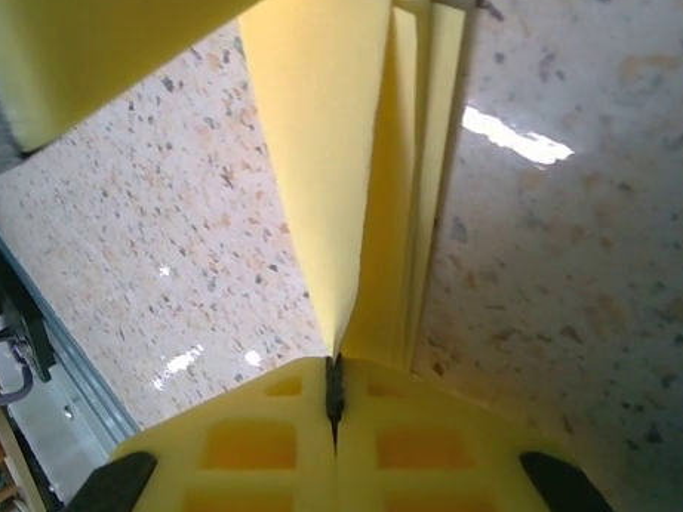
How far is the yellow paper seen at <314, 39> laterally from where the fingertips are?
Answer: left: 3 mm
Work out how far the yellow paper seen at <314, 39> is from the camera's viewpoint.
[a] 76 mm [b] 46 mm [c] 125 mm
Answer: [a] 76 mm
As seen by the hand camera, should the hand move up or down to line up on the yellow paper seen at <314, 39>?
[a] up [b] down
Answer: [a] up
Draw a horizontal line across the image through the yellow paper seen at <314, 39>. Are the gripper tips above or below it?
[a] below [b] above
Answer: [a] below
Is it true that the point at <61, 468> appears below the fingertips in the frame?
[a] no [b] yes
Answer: [b] yes
